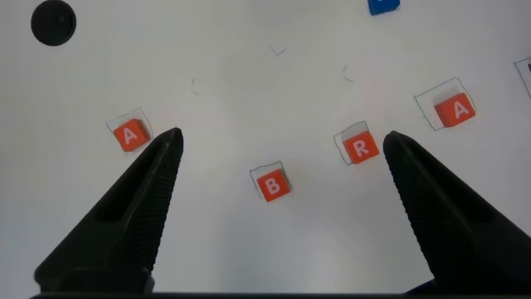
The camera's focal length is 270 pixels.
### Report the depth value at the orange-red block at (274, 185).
~30.8 centimeters

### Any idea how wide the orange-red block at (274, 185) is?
~3.2 centimeters

